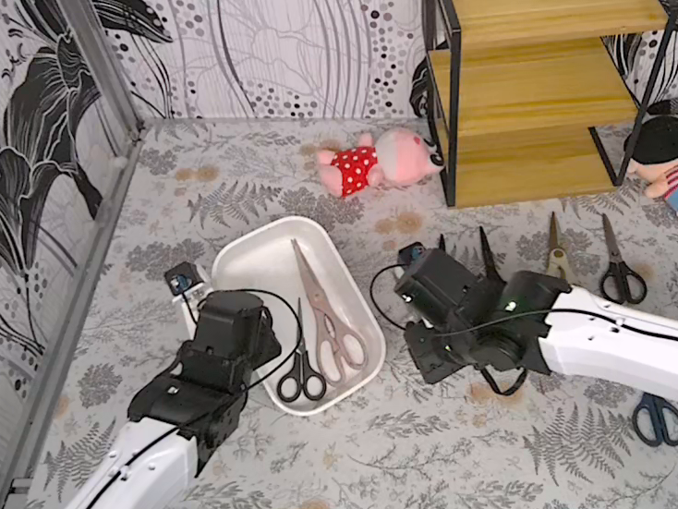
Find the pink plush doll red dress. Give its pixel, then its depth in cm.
(397, 156), 109.6 cm
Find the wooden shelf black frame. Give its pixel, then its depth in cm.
(542, 63), 109.3 cm
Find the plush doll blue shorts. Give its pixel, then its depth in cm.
(661, 148), 108.8 cm
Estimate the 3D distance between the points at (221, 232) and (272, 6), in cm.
37.3
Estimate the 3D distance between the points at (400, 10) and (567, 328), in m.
0.697
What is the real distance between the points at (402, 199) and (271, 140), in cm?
27.2
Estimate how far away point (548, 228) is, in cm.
108.6
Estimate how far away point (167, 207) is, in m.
1.122
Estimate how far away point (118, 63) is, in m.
1.164
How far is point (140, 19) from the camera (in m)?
1.105
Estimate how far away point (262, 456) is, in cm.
86.2
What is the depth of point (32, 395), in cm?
96.5
